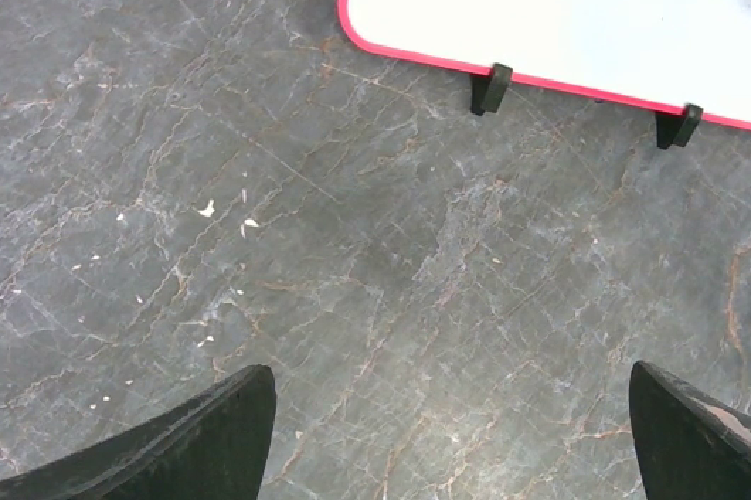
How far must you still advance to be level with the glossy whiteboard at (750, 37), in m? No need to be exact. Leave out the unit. 0.34
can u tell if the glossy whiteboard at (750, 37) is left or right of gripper right
